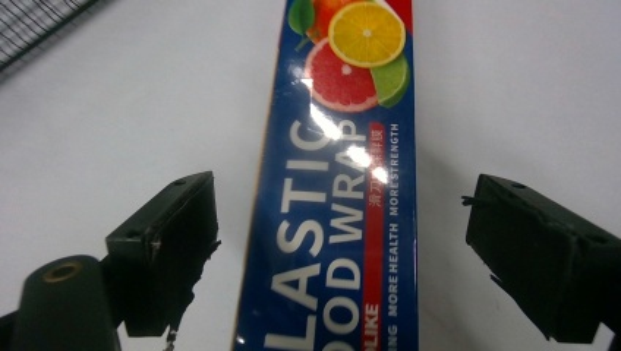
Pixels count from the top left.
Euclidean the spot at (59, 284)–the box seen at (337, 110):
0.09 m
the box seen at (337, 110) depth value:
0.11 m
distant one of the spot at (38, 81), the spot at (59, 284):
the spot at (38, 81)
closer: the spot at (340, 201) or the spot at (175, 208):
the spot at (175, 208)
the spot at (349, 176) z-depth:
0.11 m
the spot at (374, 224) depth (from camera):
0.10 m
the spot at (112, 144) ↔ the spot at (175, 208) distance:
0.14 m
